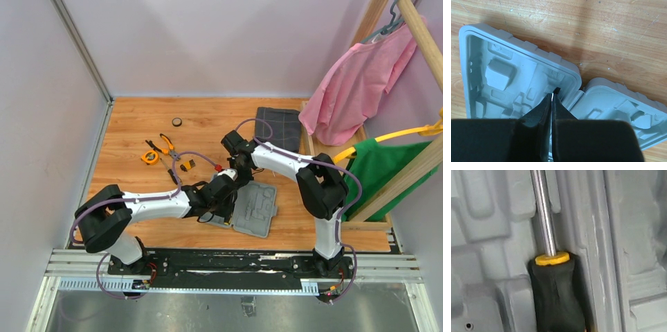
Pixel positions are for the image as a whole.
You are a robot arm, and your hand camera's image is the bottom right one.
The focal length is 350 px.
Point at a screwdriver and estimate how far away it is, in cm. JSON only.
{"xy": [557, 310], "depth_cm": 14.1}
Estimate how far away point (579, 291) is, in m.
0.148
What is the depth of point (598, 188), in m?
0.136
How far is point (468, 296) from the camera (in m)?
0.145
